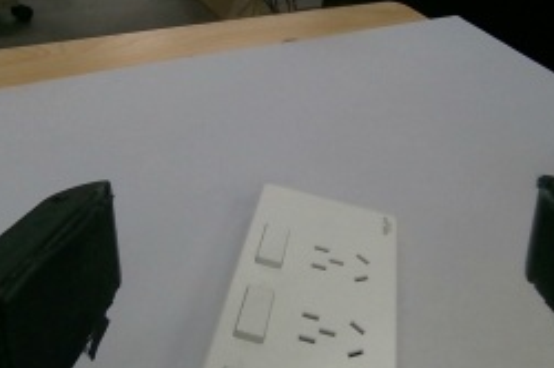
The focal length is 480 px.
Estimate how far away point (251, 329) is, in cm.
22.1
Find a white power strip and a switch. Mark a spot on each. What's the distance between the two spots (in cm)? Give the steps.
White power strip: at (300, 366), depth ≈ 21.4 cm
Switch: at (258, 298), depth ≈ 23.5 cm
Offset across the image ≈ 3.2 cm
Depth offset = 23.5 - 21.4 = 2.1 cm
Straight-line distance = √(offset across the image² + depth offset²) = √(3.2² + 2.1²) = 3.8 cm
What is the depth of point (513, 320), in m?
0.284
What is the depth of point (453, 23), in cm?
62.7
